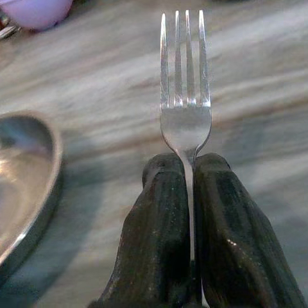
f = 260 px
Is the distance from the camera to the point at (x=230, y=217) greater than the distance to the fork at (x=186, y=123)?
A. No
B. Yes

A

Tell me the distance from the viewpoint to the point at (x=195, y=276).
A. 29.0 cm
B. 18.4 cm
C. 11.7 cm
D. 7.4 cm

D

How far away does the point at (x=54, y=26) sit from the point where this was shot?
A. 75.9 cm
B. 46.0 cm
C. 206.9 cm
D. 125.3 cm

B

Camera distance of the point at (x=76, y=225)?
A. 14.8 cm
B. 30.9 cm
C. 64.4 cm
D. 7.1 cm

A

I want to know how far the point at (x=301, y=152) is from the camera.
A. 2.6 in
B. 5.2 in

B

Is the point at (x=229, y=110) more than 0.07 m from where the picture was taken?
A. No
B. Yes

B

